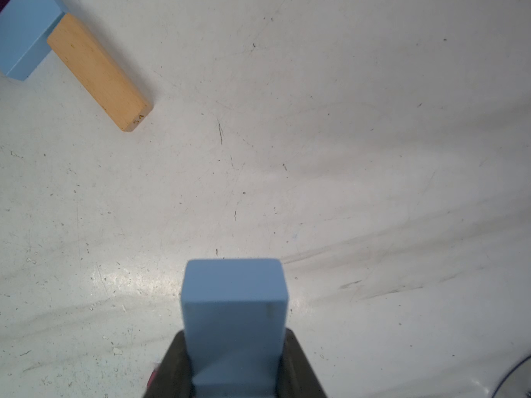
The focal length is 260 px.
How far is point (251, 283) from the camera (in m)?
0.070
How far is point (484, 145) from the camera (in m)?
0.178
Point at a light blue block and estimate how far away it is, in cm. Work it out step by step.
Pixel: (235, 291)
Endpoints: (186, 340), (284, 338)
Apparent span = √((284 - 186)² + (340 - 338)²) = 98 px
Physical span ≈ 2.7 cm
Depth = focal length × physical span / apparent span = 260 × 2.7 / 98 = 7.2 cm
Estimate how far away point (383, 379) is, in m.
0.215
